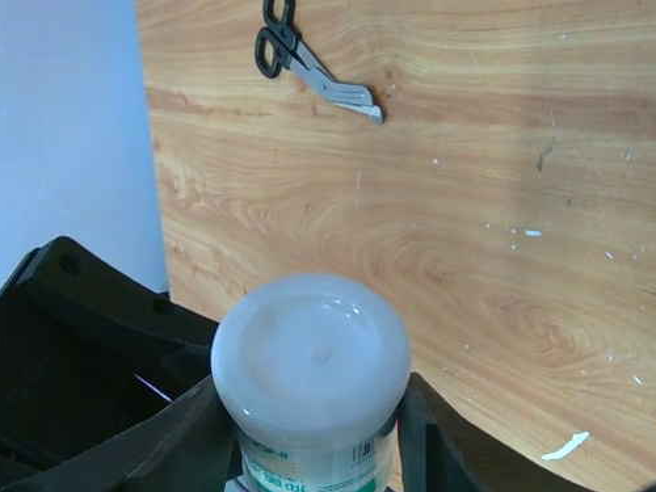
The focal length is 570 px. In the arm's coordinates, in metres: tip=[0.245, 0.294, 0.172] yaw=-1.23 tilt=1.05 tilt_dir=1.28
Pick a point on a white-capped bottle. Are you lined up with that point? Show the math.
White-capped bottle: at (308, 350)
Where the gripper would land if lowered straight down: (627, 290)
Gap right in the image ~ 0.013 m, ignoring height (the point only appears left of the landing spot because of the viewpoint)
Gap up in the image ~ 0.017 m, ignoring height (the point only appears below the landing spot because of the viewpoint)
Image right, in the arm's axes = (cos(yaw), sin(yaw)) = (cos(-1.23), sin(-1.23)) = (0.334, -0.942)
Image up, in the arm's axes = (-sin(yaw), cos(yaw)) = (0.942, 0.334)
Move = gap right * image right + gap up * image up = 0.013 * (0.334, -0.942) + 0.017 * (0.942, 0.334) = (0.020, -0.007) m
Target = tip + move = (0.245, 0.294) + (0.020, -0.007) = (0.265, 0.287) m
Distance to move = sqrt(0.020**2 + (-0.007)**2) = 0.021 m
Lined up (within 0.02 m)? 0.021 >= 0.02, so no
